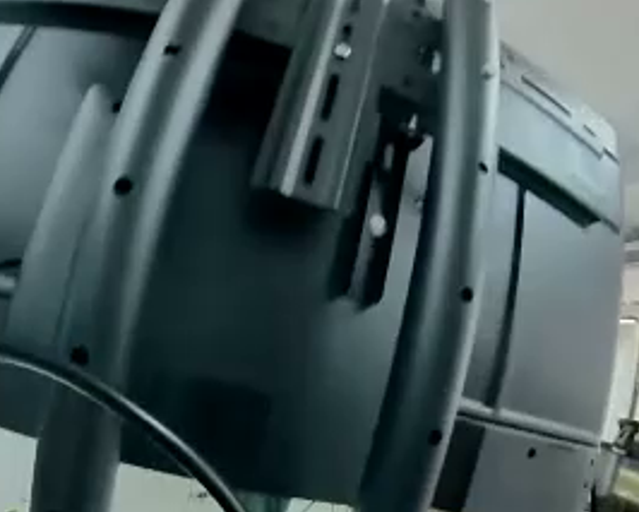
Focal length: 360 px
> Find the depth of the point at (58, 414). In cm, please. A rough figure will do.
14 cm
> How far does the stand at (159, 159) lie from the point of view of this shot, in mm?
193 mm
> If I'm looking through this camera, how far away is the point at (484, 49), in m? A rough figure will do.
0.29 m
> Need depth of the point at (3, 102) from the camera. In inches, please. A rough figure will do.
11 in
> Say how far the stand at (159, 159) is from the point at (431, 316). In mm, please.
186 mm
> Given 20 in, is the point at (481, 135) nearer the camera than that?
yes
